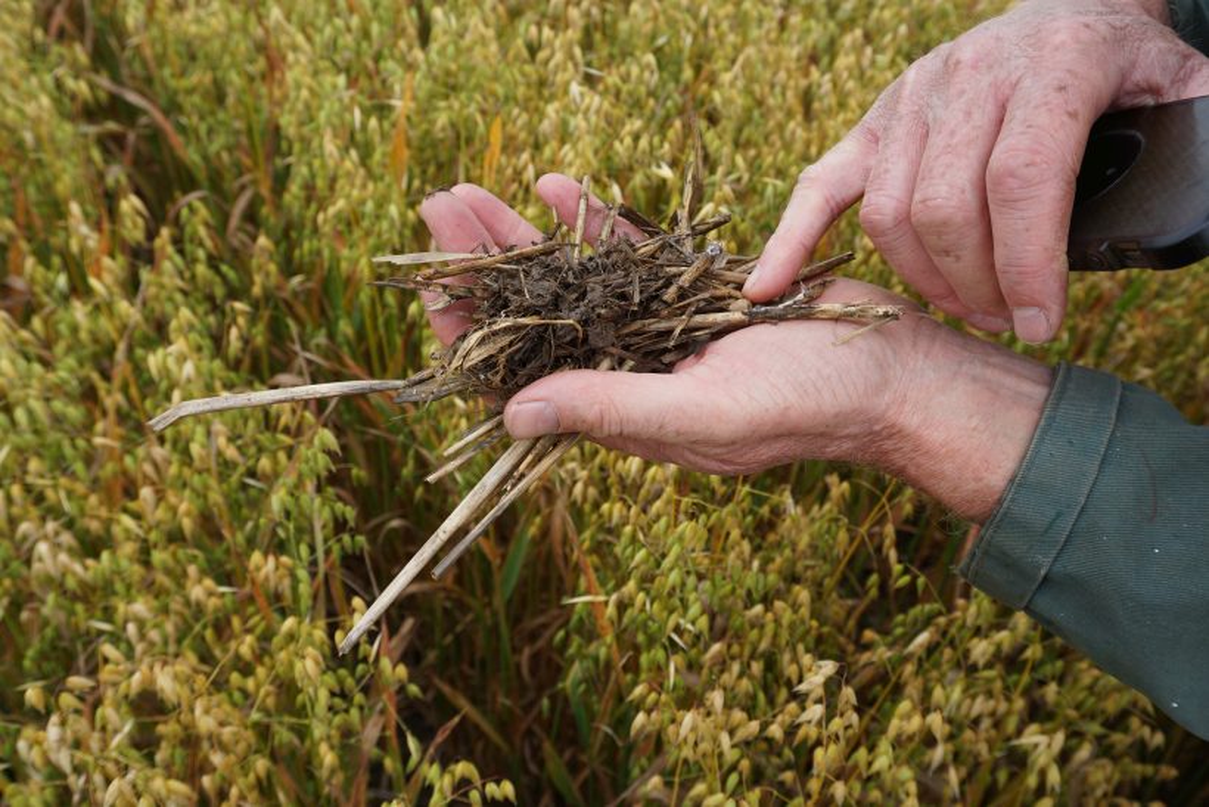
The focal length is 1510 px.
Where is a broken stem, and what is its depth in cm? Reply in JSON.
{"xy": [272, 397], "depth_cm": 49.0}
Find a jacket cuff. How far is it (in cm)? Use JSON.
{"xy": [1046, 487], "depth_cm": 48.4}
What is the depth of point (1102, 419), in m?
0.488
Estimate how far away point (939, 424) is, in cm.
51.0
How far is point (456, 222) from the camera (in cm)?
56.0
